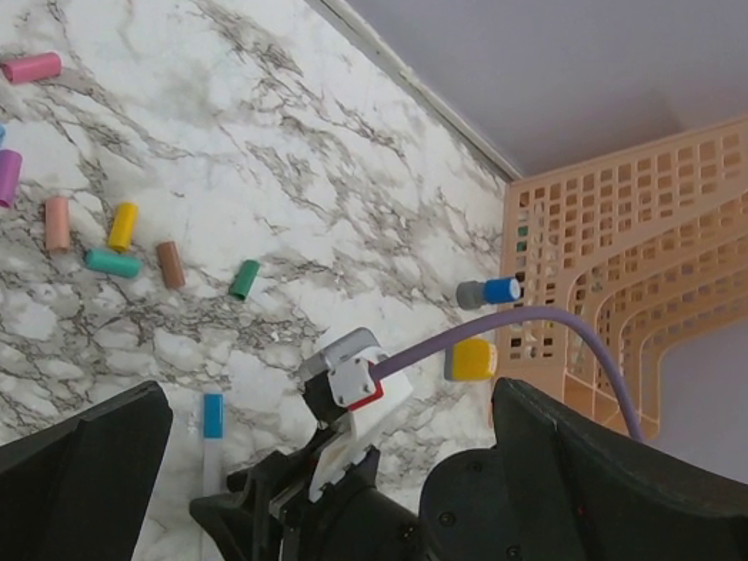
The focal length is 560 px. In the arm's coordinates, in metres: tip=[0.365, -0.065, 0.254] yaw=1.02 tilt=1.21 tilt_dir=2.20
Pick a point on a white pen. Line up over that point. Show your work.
White pen: at (213, 403)
Where the gripper would land: (37, 407)
Error right in the picture ≈ 0.109 m
Error up in the picture ≈ 0.004 m
Picture right, in the arm's axes = (cos(yaw), sin(yaw)) = (cos(1.02), sin(1.02)) = (0.523, 0.852)
Picture up, in the arm's axes = (-sin(yaw), cos(yaw)) = (-0.852, 0.523)
Move = error right · picture right + error up · picture up = 0.109 · (0.523, 0.852) + 0.004 · (-0.852, 0.523) = (0.054, 0.095) m
Goal = tip + move = (0.365, -0.065) + (0.054, 0.095) = (0.419, 0.030) m
Distance to move = √(0.054² + 0.095²) = 0.109 m
Lined up before moving (within 0.02 m)? 0.109 ≥ 0.02, so no
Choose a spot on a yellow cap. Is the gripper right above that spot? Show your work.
Yellow cap: at (124, 221)
Where the gripper would land: (37, 407)
Error right in the picture ≈ 0.037 m
Error up in the picture ≈ 0.115 m
Picture right, in the arm's axes = (cos(yaw), sin(yaw)) = (cos(1.02), sin(1.02)) = (0.523, 0.852)
Picture up, in the arm's axes = (-sin(yaw), cos(yaw)) = (-0.852, 0.523)
Move = error right · picture right + error up · picture up = 0.037 · (0.523, 0.852) + 0.115 · (-0.852, 0.523) = (-0.079, 0.092) m
Goal = tip + move = (0.365, -0.065) + (-0.079, 0.092) = (0.286, 0.027) m
Distance to move = √((-0.079)² + 0.092²) = 0.121 m
Lined up (within 0.02 m)? 0.121 ≥ 0.02, so no
